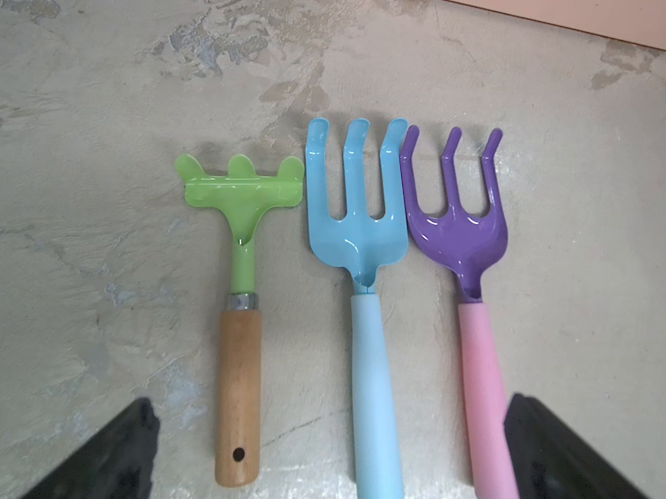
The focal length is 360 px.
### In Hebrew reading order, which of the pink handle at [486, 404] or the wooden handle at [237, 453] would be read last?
the wooden handle

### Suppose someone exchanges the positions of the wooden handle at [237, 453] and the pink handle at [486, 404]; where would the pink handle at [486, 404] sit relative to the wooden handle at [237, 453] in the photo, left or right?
left

